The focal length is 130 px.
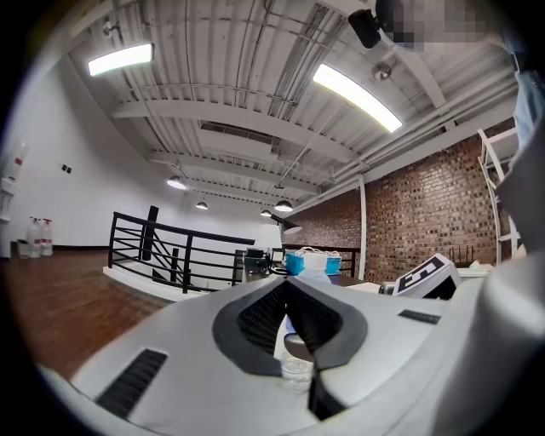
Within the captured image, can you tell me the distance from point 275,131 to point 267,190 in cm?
298.2

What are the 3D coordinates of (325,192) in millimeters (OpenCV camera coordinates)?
(1294, -657, 3384)

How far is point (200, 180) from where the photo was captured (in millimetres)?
4374

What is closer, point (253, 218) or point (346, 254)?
point (346, 254)

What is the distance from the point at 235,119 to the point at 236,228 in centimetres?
419.6

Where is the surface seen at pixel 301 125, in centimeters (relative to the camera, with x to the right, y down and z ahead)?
(39.2, -153.0, 189.5)

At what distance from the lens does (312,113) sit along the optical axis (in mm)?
1626

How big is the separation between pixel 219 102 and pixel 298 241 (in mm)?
4432

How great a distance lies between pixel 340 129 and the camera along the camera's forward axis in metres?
1.807

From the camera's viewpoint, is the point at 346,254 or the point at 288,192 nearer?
the point at 346,254

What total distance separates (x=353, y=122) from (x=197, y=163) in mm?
3617

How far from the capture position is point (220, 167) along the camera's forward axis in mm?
3123

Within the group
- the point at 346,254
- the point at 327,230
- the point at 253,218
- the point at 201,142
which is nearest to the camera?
the point at 201,142

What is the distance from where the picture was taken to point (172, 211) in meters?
4.199

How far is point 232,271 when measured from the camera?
4.595 m

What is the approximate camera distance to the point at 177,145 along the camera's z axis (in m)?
2.453

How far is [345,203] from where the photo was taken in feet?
9.290

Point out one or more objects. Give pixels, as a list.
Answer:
- bottle (298, 372)
